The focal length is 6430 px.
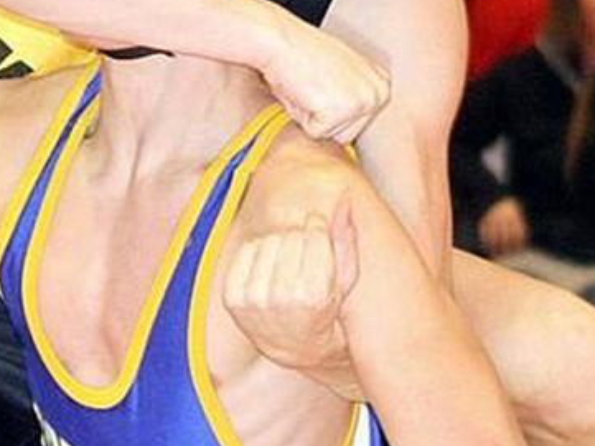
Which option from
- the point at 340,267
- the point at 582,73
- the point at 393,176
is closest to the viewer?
the point at 340,267

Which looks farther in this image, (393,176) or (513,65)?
(513,65)

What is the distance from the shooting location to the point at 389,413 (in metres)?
5.39

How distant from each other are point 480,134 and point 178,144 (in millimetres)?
7443

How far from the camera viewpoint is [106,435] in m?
5.92

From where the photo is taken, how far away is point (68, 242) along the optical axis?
6034 millimetres

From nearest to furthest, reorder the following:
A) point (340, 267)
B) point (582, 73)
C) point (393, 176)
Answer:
point (340, 267) → point (393, 176) → point (582, 73)

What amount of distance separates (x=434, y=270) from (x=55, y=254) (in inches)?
14.3

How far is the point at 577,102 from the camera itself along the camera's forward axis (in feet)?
43.6

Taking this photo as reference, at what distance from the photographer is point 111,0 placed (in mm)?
5478

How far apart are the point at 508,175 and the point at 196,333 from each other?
25.5 ft

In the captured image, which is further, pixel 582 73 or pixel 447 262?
pixel 582 73

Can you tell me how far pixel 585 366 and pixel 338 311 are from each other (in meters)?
1.14

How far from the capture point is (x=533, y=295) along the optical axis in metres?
6.54

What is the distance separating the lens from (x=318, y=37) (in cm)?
548

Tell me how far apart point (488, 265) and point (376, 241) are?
1314 millimetres

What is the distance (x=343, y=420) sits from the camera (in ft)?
19.8

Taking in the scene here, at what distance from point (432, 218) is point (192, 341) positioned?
0.60 m

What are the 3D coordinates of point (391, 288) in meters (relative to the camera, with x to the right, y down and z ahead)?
(0.08, 0.06, 5.41)

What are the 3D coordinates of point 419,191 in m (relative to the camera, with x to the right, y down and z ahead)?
(0.12, -0.03, 6.26)

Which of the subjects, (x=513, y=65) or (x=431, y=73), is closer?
(x=431, y=73)

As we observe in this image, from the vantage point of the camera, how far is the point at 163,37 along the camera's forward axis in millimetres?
5471

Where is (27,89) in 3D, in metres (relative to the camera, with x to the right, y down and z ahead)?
(-0.27, -0.13, 6.36)
